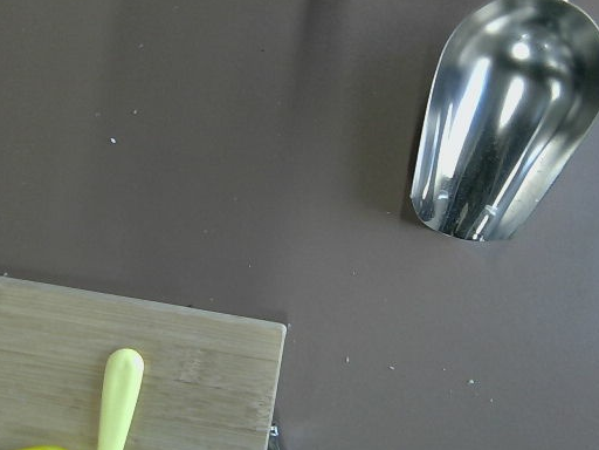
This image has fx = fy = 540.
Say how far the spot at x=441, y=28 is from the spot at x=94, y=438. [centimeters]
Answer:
Around 33.6 centimeters.
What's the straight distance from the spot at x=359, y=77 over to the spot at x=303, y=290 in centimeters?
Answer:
About 14.1 centimeters apart.
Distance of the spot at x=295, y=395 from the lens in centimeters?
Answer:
Its depth is about 35.0 centimeters.
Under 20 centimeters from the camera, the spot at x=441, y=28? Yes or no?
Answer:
no
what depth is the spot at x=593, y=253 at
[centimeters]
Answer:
Around 34.3 centimeters.
